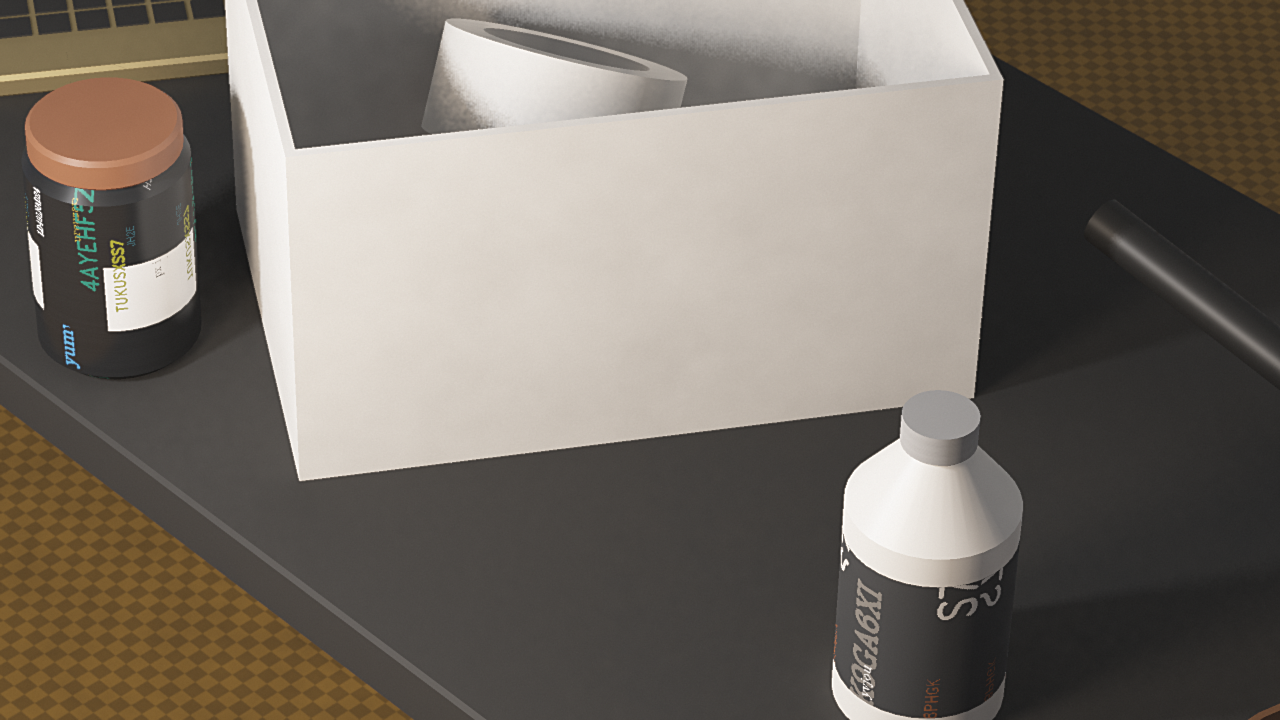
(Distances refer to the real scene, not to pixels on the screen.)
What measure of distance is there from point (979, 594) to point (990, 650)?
1.40 inches

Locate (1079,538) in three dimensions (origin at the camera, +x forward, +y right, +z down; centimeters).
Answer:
(167.8, 18.6, 7.6)

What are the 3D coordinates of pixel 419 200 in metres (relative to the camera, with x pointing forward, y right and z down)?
(1.619, -0.090, -0.065)

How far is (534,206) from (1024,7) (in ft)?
5.231

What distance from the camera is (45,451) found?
2.716 metres

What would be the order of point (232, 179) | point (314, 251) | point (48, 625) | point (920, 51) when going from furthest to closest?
1. point (48, 625)
2. point (232, 179)
3. point (920, 51)
4. point (314, 251)

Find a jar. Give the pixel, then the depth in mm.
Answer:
(111,228), 1690 mm

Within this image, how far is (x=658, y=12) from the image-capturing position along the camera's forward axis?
1827 mm

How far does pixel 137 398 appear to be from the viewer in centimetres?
173.9

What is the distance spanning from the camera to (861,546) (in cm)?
153.2

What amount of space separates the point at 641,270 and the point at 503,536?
4.97 inches

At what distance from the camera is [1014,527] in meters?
1.530

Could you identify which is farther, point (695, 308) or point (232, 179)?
point (232, 179)

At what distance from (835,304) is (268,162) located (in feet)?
0.819

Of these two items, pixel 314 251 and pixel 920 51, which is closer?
pixel 314 251

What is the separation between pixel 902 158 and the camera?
165.9cm

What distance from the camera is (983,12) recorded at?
124.66 inches

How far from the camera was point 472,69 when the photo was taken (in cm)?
171.7
